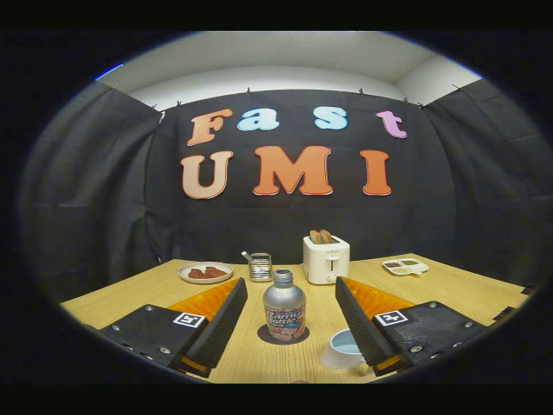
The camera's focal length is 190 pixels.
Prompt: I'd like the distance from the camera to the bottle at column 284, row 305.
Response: ~249 mm.

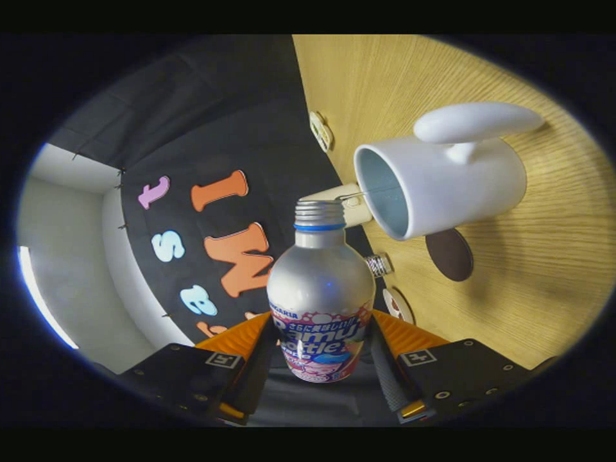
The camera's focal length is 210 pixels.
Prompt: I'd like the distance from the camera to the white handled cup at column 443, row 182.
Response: ~67 mm.

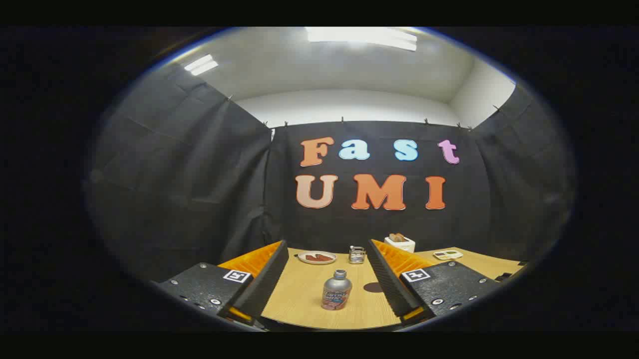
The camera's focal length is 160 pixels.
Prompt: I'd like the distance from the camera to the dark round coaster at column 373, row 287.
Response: ~507 mm.

